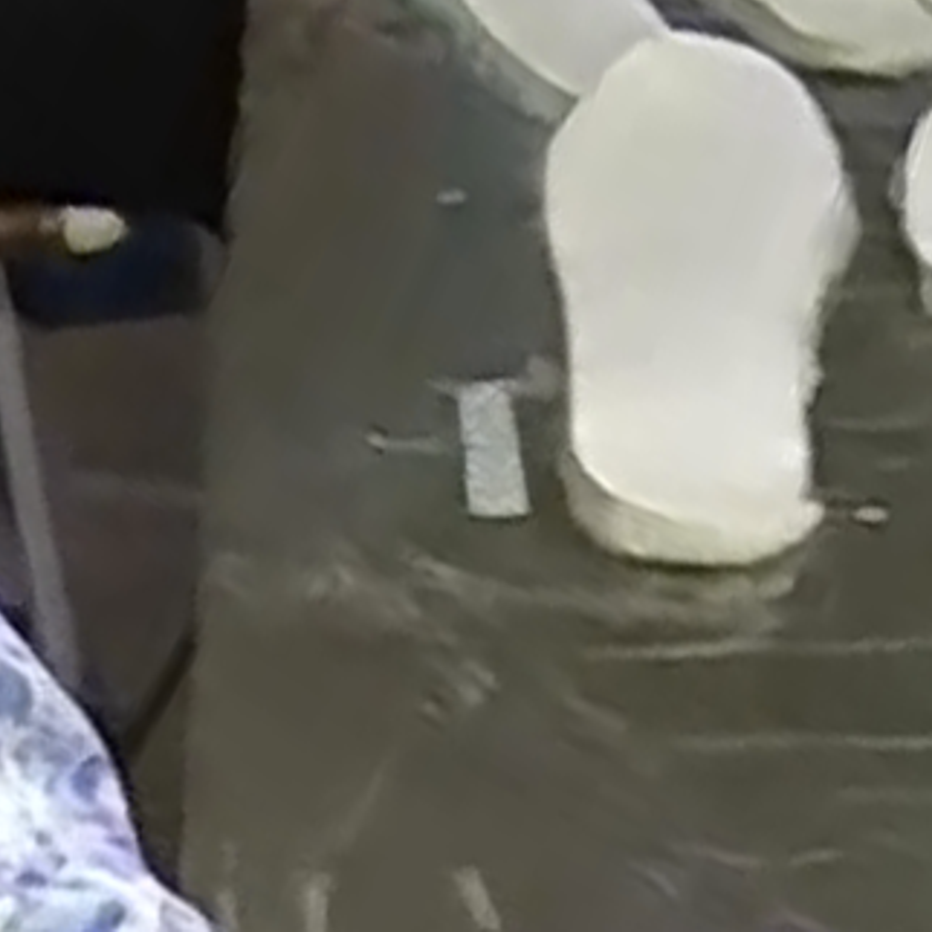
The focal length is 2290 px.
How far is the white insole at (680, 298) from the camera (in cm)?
69.6
